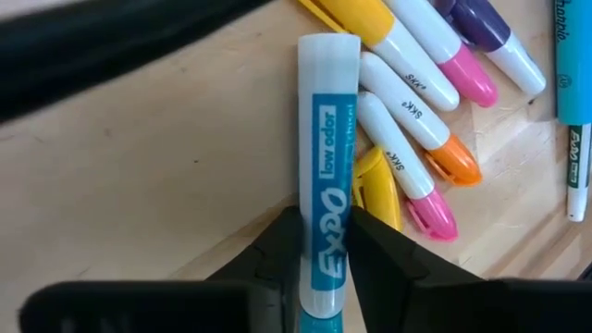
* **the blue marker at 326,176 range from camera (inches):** 3.7
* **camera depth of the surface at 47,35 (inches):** 2.5
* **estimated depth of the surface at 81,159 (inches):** 2.8
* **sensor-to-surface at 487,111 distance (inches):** 5.2
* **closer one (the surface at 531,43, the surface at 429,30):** surface at 429,30
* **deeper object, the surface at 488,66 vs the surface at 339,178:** surface at 488,66
